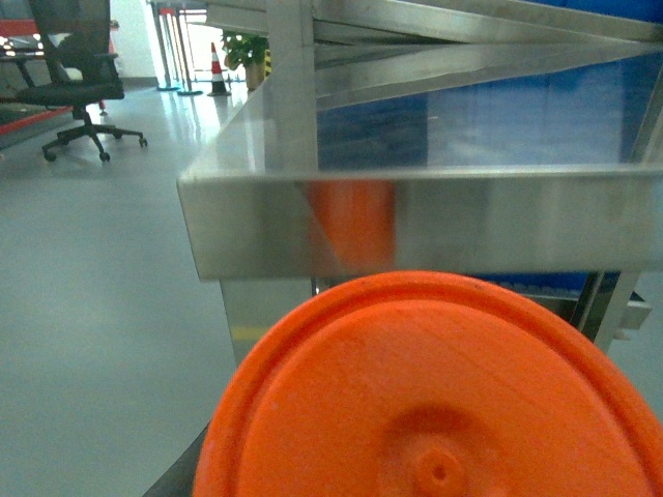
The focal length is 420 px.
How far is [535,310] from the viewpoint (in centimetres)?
7.5

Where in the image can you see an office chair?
[78, 61]

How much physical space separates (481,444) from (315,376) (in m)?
0.030

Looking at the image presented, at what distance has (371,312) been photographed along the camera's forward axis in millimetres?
77

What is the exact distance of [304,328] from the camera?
7.8 cm

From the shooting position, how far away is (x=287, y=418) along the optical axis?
0.071 m

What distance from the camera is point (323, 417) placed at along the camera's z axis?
7.1 centimetres

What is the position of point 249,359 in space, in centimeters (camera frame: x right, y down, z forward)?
(-1.7, 1.9, 7.6)

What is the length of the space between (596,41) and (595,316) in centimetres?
52.8

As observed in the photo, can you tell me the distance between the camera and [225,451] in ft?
0.226

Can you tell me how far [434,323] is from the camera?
7.5cm

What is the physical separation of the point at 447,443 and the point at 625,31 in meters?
0.897

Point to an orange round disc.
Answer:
(435, 392)

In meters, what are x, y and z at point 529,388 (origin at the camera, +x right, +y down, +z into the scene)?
(0.033, 0.023, 0.071)

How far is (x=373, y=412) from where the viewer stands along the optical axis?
0.235 ft

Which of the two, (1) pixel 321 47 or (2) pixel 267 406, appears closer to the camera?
(2) pixel 267 406

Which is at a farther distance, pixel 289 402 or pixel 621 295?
pixel 621 295
